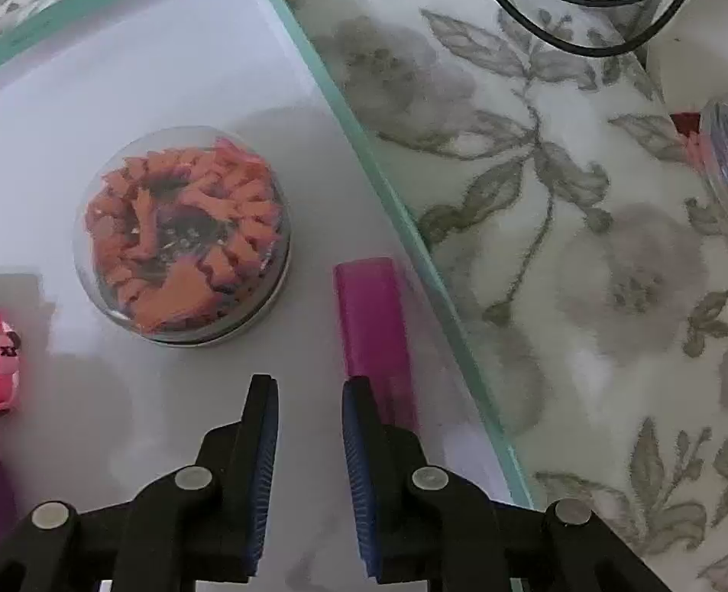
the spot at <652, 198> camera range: 16.5 centimeters.
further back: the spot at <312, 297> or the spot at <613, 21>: The spot at <613, 21>.
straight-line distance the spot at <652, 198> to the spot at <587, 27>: 9.3 centimeters.
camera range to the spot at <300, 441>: 14.1 centimeters.
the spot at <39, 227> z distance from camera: 15.7 centimeters.
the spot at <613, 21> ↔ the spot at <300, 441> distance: 24.3 centimeters.
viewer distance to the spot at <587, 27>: 18.6 centimeters.
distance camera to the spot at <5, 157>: 16.6 centimeters.
